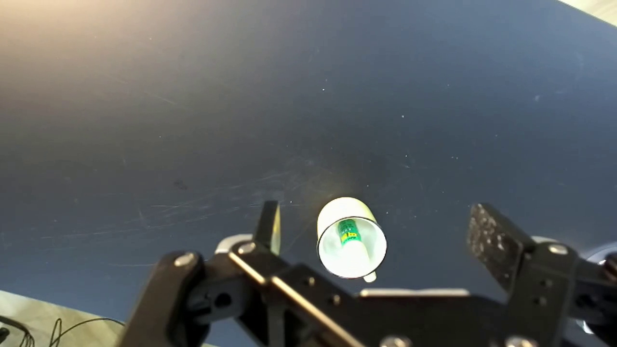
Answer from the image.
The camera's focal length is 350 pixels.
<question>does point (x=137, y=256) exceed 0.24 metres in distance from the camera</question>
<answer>yep</answer>
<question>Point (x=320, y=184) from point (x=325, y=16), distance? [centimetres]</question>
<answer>About 23.5 centimetres.</answer>
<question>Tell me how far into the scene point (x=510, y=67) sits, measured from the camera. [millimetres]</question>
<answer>Depth: 493 millimetres.</answer>
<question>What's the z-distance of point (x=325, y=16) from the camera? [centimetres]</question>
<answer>46.4 centimetres or so.</answer>
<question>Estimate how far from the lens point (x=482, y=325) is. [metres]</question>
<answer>About 0.085 metres.</answer>
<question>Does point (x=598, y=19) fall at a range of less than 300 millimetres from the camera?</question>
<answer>nope</answer>
